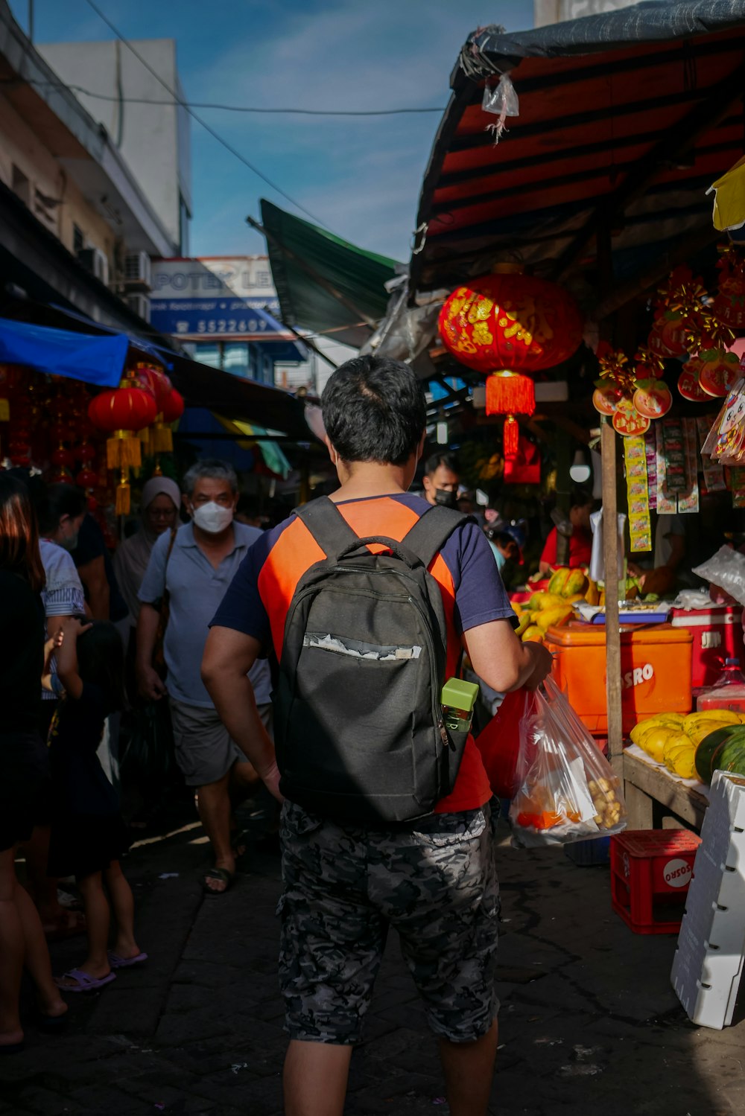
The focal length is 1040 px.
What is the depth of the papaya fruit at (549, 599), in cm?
748.8
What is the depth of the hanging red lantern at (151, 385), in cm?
743.4
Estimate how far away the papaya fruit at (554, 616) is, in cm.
695.3
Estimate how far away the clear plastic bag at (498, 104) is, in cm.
356.6
